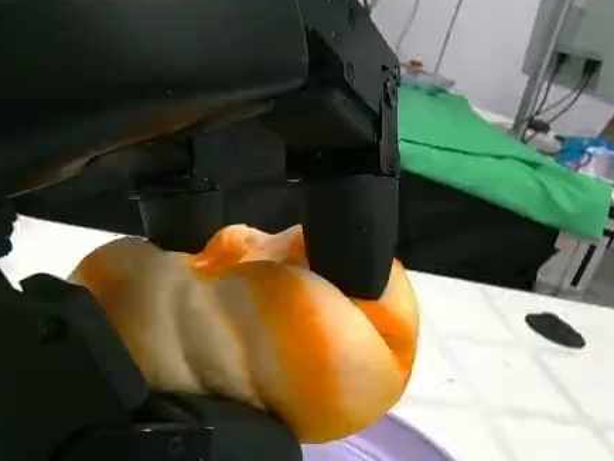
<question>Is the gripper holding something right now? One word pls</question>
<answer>Yes</answer>
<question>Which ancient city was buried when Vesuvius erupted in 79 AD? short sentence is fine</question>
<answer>Pompeii was buried by the eruption.</answer>
<question>Along the viewing direction, how far away is the surface at (572, 92)? Tell me briefly.</question>
<answer>131.0cm.</answer>
<question>Check which of the surface at (55, 419) and the surface at (552, 198) is farther from the camera. Tell me briefly.</question>
<answer>The farther one is the surface at (552, 198).</answer>
<question>Compute the depth of the green cloth @ (493, 157) in camera coordinates. Tell me briefly.</question>
<answer>Roughly 77.3cm from the viewpoint.</answer>
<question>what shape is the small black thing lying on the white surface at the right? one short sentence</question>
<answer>It's a flat, rounded oval.</answer>
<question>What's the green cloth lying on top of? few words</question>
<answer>Something covered in black</answer>
